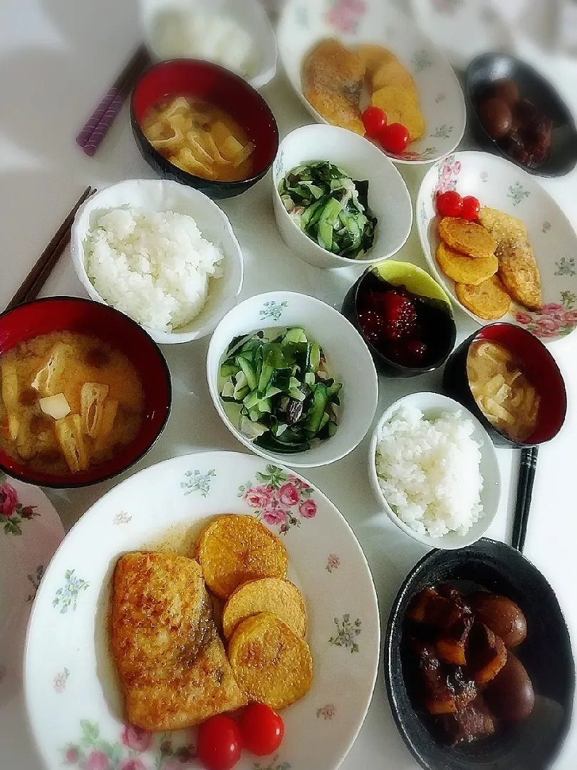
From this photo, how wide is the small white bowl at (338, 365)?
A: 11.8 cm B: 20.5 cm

A

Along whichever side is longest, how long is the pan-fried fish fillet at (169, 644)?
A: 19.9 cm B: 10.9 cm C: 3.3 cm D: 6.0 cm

B

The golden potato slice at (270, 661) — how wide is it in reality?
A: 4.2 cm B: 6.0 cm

B

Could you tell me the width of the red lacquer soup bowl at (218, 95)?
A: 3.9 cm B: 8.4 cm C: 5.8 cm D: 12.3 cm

D

